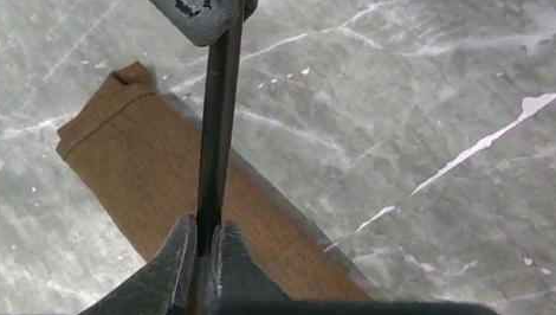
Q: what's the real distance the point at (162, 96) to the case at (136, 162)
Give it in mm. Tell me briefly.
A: Taking depth into account, the point at (162, 96) and the case at (136, 162) are 58 millimetres apart.
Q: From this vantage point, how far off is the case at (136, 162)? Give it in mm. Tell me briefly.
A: Looking through the camera, the case at (136, 162) is about 313 millimetres away.
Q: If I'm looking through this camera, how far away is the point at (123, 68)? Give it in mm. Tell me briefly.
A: The estimated depth of the point at (123, 68) from the camera is 353 millimetres.
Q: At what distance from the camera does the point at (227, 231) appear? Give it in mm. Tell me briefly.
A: The distance from the camera to the point at (227, 231) is 127 millimetres.
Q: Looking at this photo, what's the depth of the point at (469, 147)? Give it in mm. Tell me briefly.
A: The estimated depth of the point at (469, 147) from the camera is 318 millimetres.
